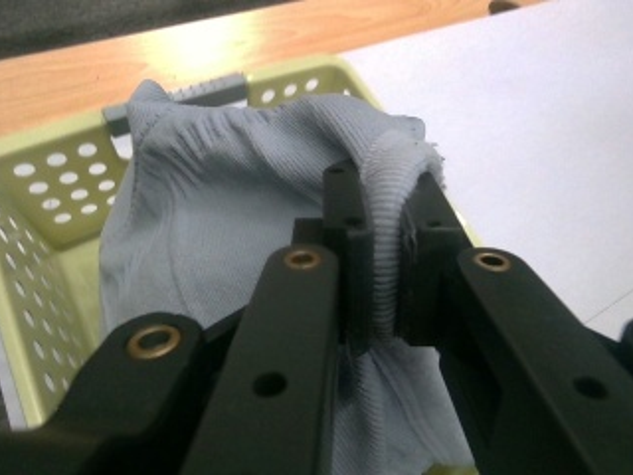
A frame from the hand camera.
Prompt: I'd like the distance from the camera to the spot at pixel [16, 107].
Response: 35.7 centimeters

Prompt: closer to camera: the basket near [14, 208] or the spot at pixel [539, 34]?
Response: the basket near [14, 208]

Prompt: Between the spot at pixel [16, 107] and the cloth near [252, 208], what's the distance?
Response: 32.5 centimeters

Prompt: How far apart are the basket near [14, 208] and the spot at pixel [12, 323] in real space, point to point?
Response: 8.9 centimeters

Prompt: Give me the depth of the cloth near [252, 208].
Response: 13.5 centimeters

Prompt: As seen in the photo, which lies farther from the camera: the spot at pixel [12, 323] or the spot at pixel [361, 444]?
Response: the spot at pixel [12, 323]

